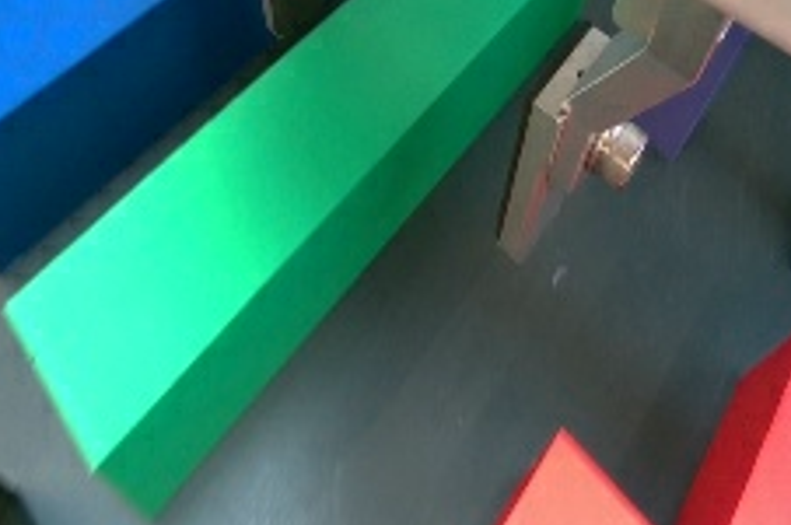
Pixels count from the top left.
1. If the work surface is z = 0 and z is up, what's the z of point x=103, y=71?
1.2 inches
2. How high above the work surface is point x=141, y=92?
0.7 inches
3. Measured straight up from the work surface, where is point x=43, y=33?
1.4 inches
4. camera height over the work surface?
5.6 inches
